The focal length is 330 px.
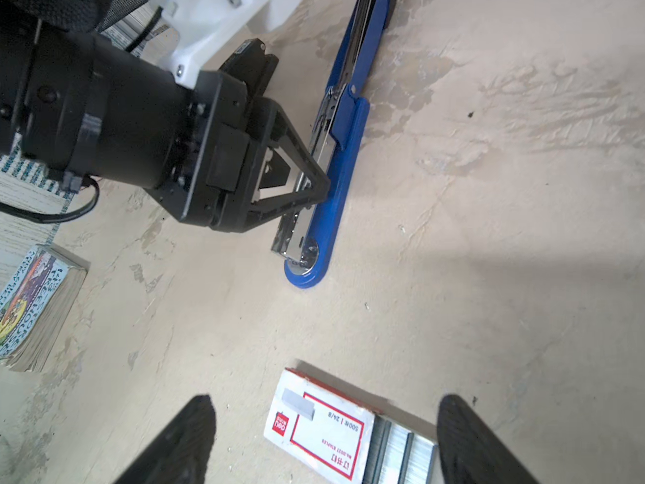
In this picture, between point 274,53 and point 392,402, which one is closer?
point 392,402

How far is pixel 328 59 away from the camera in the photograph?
1.070 ft

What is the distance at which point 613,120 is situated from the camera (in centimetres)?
17.2

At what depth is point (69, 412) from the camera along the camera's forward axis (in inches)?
14.29

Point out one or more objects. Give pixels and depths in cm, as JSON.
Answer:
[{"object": "staples", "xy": [400, 460], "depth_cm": 17.1}, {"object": "white box", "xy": [324, 436], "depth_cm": 19.0}]

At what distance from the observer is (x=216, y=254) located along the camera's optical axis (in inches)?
12.44

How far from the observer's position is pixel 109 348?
14.33 inches

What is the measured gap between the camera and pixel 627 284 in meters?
0.15

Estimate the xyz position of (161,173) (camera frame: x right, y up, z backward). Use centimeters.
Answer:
(-7.9, 3.2, -16.1)

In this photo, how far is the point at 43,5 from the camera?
0.376 feet

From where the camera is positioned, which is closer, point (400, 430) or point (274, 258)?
point (400, 430)

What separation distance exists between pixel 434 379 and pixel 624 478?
3.07 inches

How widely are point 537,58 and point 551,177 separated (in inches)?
3.23

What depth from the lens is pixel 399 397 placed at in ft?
0.61

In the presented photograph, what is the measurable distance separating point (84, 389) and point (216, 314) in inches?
8.00

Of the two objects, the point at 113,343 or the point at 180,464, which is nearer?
the point at 180,464

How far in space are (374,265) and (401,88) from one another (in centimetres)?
13.9

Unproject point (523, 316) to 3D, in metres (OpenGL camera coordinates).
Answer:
(0.101, -0.035, -0.167)
